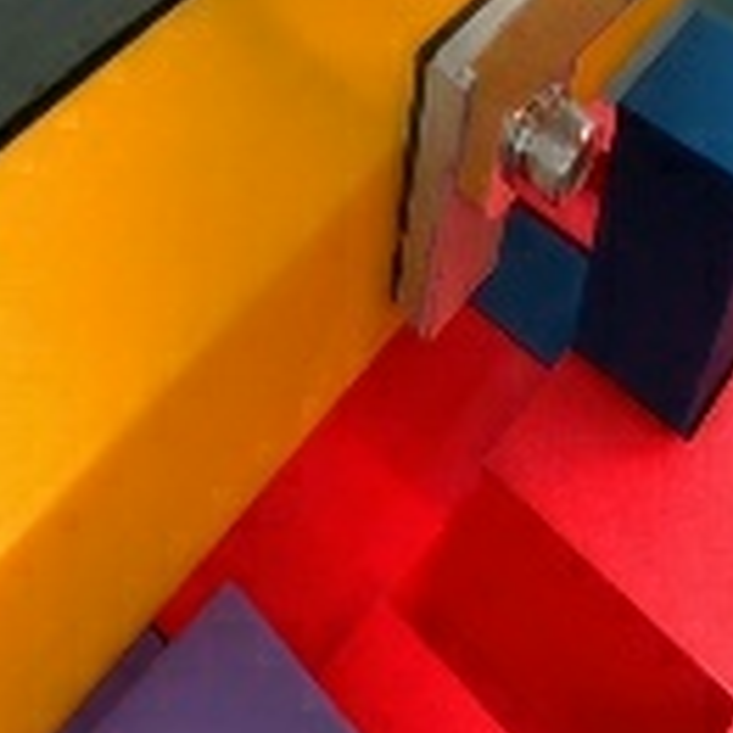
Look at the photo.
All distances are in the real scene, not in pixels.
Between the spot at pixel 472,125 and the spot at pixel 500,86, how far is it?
0.5cm.
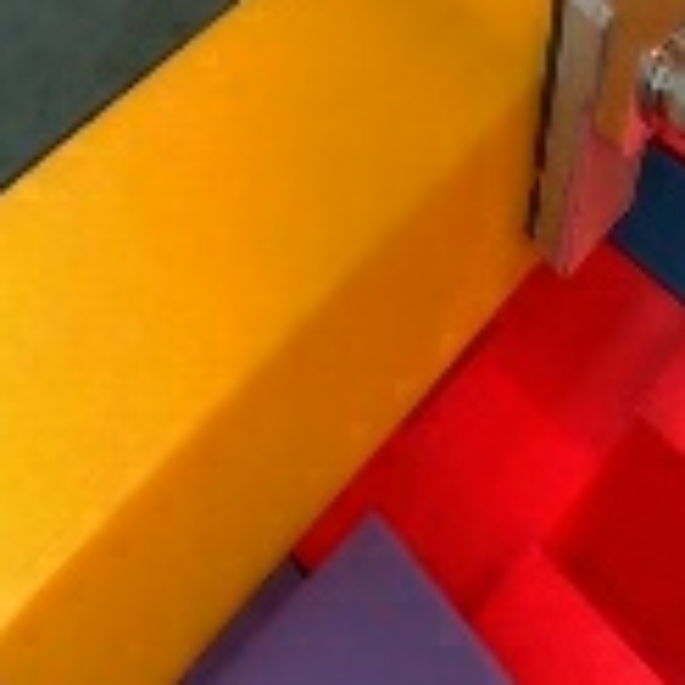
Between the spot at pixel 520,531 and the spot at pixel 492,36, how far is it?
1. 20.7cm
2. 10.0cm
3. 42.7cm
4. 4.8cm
2.
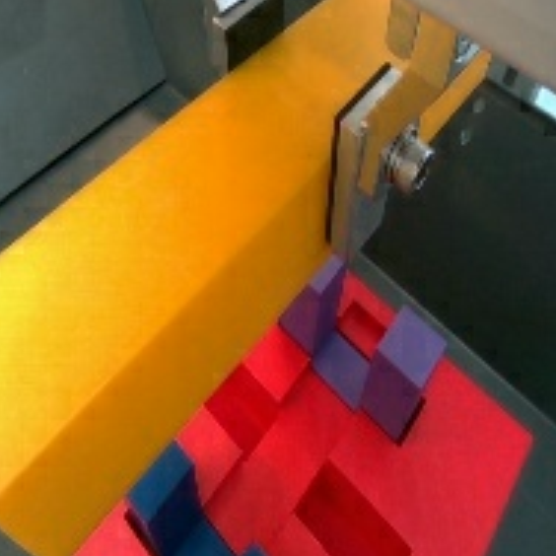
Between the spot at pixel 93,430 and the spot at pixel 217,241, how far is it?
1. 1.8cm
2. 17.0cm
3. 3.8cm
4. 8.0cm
3.
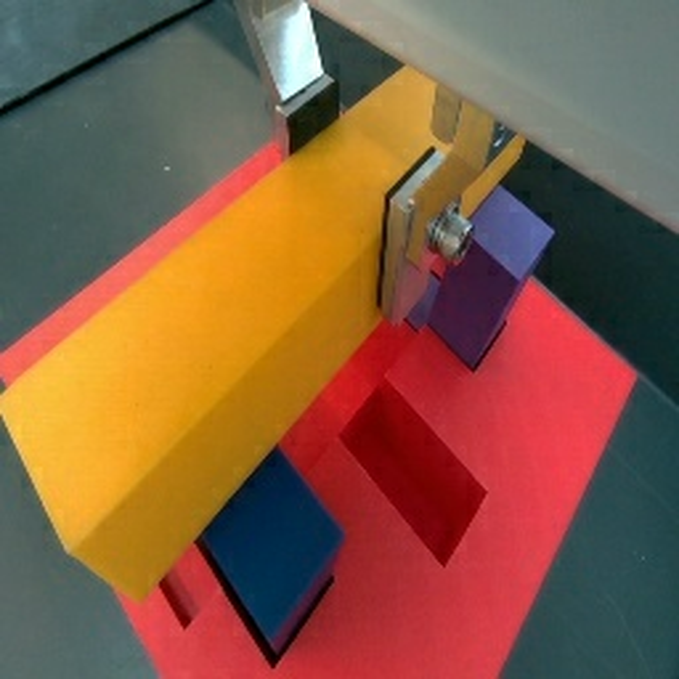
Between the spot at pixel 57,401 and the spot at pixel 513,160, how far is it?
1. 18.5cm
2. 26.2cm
1.
